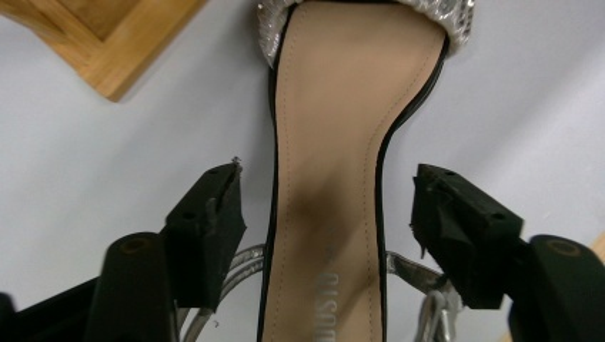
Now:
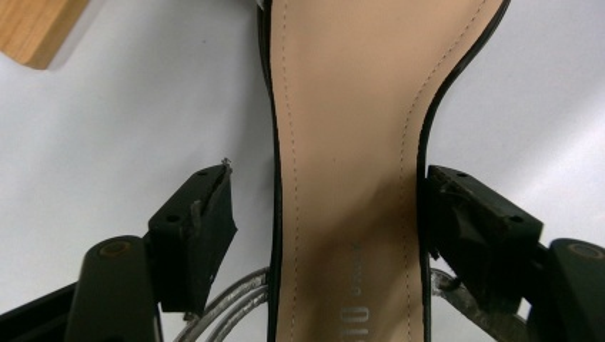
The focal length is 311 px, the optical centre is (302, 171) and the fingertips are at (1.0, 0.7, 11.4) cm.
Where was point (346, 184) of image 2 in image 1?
[325, 183]
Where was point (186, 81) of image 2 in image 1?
[214, 113]
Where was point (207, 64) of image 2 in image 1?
[231, 102]
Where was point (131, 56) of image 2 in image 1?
[179, 94]
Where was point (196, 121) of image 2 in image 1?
[217, 140]
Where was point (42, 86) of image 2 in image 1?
[111, 114]
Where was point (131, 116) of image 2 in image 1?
[170, 136]
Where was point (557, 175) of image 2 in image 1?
[506, 179]
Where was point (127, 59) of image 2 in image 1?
[175, 96]
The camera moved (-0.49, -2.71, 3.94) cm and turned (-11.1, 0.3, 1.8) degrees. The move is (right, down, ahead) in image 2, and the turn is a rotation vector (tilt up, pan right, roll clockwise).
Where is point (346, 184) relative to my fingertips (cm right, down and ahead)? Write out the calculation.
In image 1: (325, 183)
Lens distortion: small
With the camera's turn undone = (325, 183) rotated by (11.1, -0.3, -1.8) degrees = (323, 122)
Parallax in y = 122 - 184 = -62 px
Pixels from centre = 122 - 171 = -49 px
Depth = (focal length × move down - pixels from centre × move ahead) / parallax = (311 × (-2.71) - (-49) × 3.94) / (-62) = (-842.81 - (-193.06)) / (-62) = -649.75 / (-62) = 10.5 cm
Right of the camera = (x - centre x) × depth / focal length = (346 - 302) × 10.5 / 311 = 1.5 cm
Down from the camera = (y - centre y) × depth / focal length = (184 - 171) × 10.5 / 311 = 0.4 cm
Offset = (right, down, depth) - fingertips = (1.5, 0.4, 10.5) - (1.0, 0.7, 11.4) = (0.5, -0.3, -0.9) cm
If I closed now, would that point be between the fingertips? yes
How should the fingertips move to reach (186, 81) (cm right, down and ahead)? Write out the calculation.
In image 1: (214, 113)
Lens distortion: small
With the camera's turn undone = (214, 113) rotated by (11.1, -0.3, -1.8) degrees = (204, 50)
Parallax in y = 50 - 81 = -31 px
Pixels from centre = 50 - 171 = -121 px
Depth = (focal length × move down - pixels from centre × move ahead) / parallax = (311 × (-2.71) - (-121) × 3.94) / (-31) = (-842.81 - (-476.74)) / (-31) = -366.07 / (-31) = 11.8 cm
Right of the camera = (x - centre x) × depth / focal length = (186 - 302) × 11.8 / 311 = -4.4 cm
Down from the camera = (y - centre y) × depth / focal length = (81 - 171) × 11.8 / 311 = -3.4 cm
Offset = (right, down, depth) - fingertips = (-4.4, -3.4, 11.8) - (1.0, 0.7, 11.4) = (-5.4, -4.1, 0.4) cm
If I closed now, would that point be between the fingertips? no
